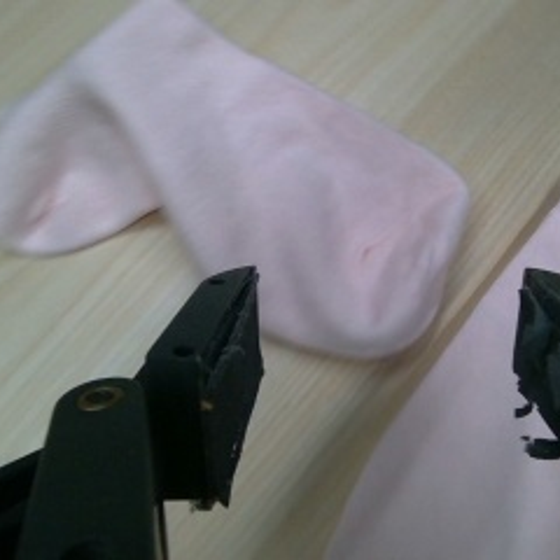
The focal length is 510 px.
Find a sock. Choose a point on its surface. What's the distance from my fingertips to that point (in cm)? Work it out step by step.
Where the fingertips would meet: at (388, 313), depth ≈ 11.4 cm
Sock: at (169, 122), depth ≈ 17.7 cm
Ahead = object depth − fingertip depth = 17.7 − 11.4 = 6.3 cm
Right of the fingertips ≈ -7.2 cm
Down from the fingertips ≈ -6.3 cm
Straight-line distance = √(ahead² + right² + down²) = √(6.3² + (-7.2)² + (-6.3)²) = 11.5 cm
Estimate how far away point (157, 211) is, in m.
0.171
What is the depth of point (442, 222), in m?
0.169
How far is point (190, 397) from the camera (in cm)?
6.9
